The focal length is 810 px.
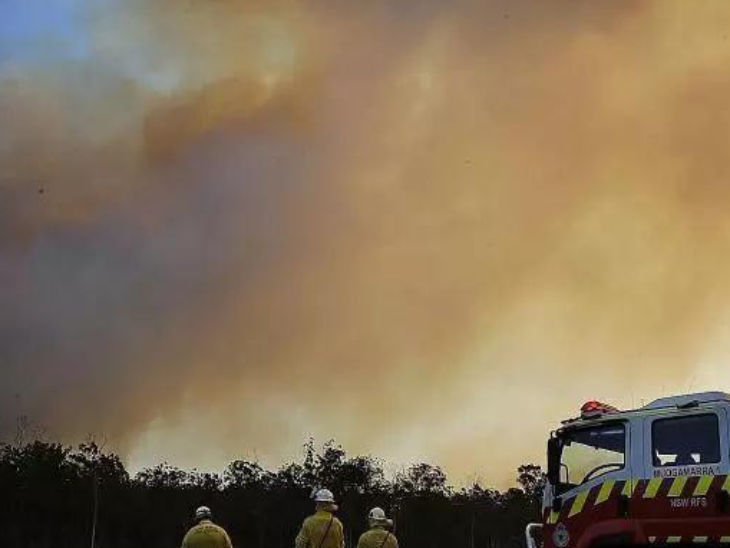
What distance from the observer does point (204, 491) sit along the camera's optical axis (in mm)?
73118

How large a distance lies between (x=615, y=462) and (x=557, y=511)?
110 cm

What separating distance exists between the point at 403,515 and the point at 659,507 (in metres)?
67.9

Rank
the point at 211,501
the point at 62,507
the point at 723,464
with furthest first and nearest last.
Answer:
the point at 211,501, the point at 62,507, the point at 723,464

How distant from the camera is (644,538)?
10.1 m

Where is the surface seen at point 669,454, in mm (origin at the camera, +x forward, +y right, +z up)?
(10439, 4000, -2370)

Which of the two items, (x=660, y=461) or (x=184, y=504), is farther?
(x=184, y=504)

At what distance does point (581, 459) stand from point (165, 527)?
59124mm

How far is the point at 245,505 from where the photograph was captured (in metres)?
68.8

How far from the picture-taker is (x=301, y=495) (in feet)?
230

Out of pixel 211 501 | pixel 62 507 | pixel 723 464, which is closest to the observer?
pixel 723 464

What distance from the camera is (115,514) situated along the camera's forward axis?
204 feet

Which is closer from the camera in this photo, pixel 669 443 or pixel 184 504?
pixel 669 443

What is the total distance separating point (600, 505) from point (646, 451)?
967 mm

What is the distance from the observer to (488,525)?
77340 millimetres

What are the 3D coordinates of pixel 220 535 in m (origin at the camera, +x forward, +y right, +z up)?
(11.72, -2.11, -3.82)

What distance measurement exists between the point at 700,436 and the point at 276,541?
61920 millimetres

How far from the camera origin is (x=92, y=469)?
68098 millimetres

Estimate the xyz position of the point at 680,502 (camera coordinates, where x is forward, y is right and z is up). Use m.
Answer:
(10.07, 4.02, -2.91)

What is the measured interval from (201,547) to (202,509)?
0.56 metres

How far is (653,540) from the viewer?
10042 mm

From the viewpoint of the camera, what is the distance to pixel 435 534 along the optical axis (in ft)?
246

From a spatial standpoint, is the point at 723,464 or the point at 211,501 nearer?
the point at 723,464
